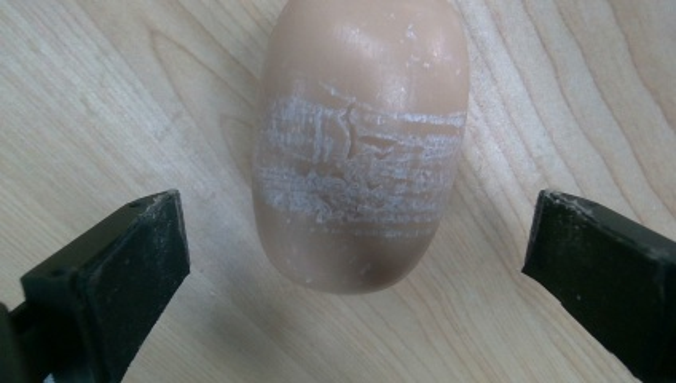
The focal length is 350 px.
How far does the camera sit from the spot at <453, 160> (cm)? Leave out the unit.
9.4

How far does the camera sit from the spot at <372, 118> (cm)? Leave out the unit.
8.5

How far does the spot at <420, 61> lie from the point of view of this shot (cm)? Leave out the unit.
8.2

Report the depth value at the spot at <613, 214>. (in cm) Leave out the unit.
7.4

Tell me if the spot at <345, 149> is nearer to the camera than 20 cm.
Yep.

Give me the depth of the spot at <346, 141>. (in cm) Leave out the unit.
8.7

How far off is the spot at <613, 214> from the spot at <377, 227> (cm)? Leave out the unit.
5.3

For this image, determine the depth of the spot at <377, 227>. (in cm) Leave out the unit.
9.5

